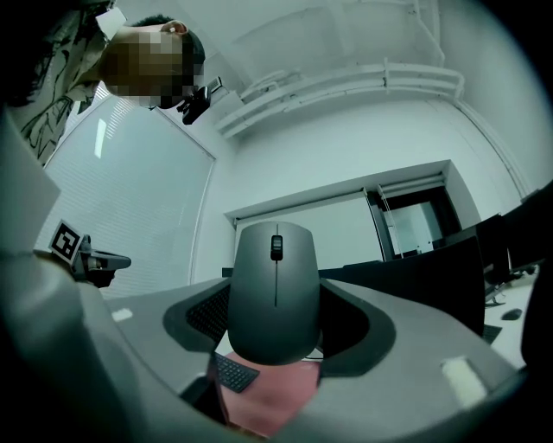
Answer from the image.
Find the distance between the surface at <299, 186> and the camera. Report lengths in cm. The depth is 102 cm.
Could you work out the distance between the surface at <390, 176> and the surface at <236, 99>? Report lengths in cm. Close to 181 cm.
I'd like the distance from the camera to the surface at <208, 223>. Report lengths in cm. Somewhere near 111 cm.
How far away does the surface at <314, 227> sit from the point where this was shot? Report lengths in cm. It's 100 cm away.
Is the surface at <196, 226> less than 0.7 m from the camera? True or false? false
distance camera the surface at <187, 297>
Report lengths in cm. The camera is 6 cm from the surface at <187, 297>.
